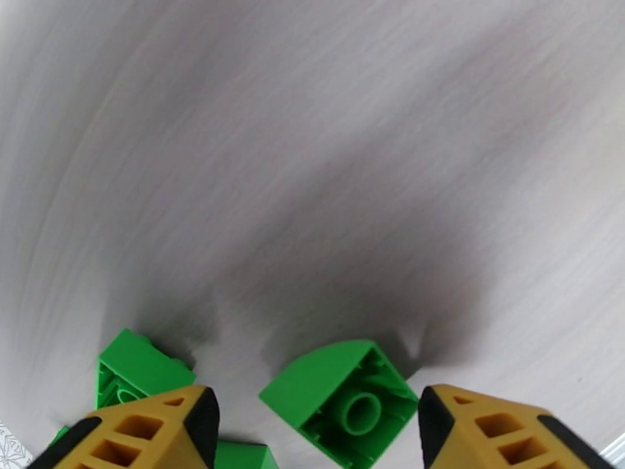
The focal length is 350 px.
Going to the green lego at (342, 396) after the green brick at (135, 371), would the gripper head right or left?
right
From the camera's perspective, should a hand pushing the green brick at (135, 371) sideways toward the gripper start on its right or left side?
left
